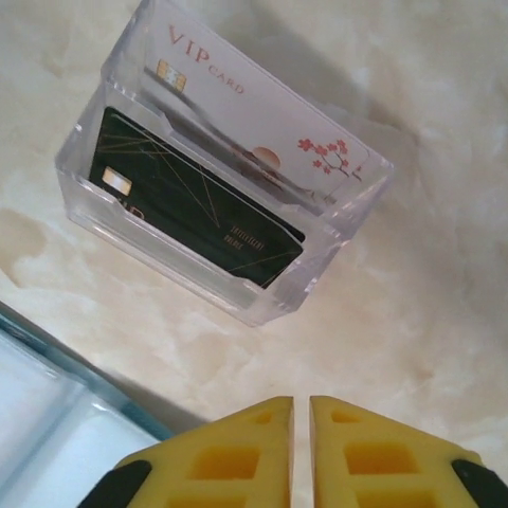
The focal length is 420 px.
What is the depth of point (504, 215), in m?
0.24
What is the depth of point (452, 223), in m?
0.23
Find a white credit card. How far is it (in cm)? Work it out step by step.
Position in the image: (264, 121)
Edge pixels: (148, 32), (361, 189)
Size in pixels = sqrt((361 - 148)^2 + (189 - 32)^2) = 265 px
Physical size ≈ 9.2 cm
Depth = focal length * physical size / size in pixels = 420 * 9.2 / 265 = 14.6 cm
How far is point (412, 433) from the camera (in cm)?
7.1
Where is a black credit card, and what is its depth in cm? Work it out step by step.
Position in the image: (189, 212)
Edge pixels: (96, 143), (285, 267)
Size in pixels = sqrt((285 - 96)^2 + (267 - 143)^2) = 226 px
Physical size ≈ 8.6 cm
Depth = focal length * physical size / size in pixels = 420 * 8.6 / 226 = 16.0 cm
